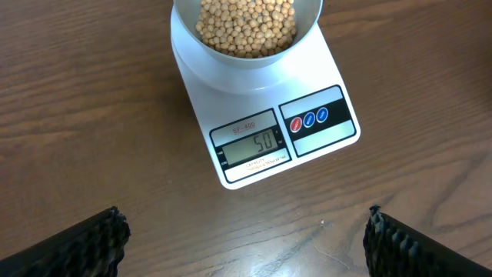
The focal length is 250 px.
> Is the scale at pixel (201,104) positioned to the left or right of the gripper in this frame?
left
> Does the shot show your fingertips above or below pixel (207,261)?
above
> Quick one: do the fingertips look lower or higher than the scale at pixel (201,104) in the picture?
lower
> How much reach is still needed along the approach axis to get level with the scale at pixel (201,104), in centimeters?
approximately 16.4cm
